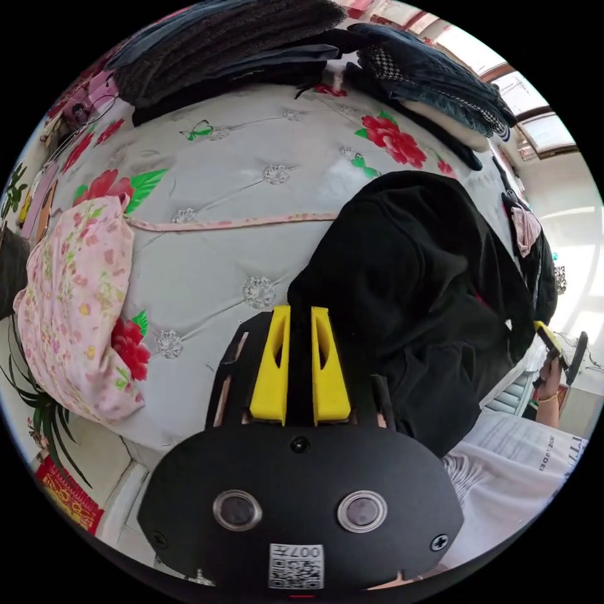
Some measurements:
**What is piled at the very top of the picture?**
Stacks of folded dark clothes

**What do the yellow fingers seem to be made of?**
They seem to be made of plastic.

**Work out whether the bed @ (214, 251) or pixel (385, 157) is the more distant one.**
pixel (385, 157)

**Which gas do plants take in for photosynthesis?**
Carbon dioxide

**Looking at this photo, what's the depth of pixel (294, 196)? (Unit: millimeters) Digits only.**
225

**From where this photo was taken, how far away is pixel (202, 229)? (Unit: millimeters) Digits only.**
200

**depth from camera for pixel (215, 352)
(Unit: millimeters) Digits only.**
211

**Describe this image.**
A black gripper with yellow fingers is over a white, flower-patterned bed with a black garment, a pink floral cloth and piles of folded clothes on it.

